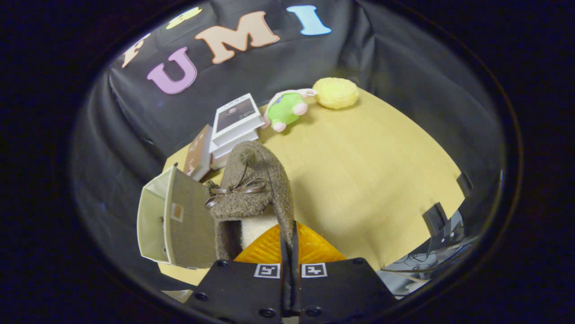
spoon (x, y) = Not in view
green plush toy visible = Yes
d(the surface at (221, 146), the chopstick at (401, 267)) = Not in frame
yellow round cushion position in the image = (336, 92)
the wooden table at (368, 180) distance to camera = 32cm
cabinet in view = No
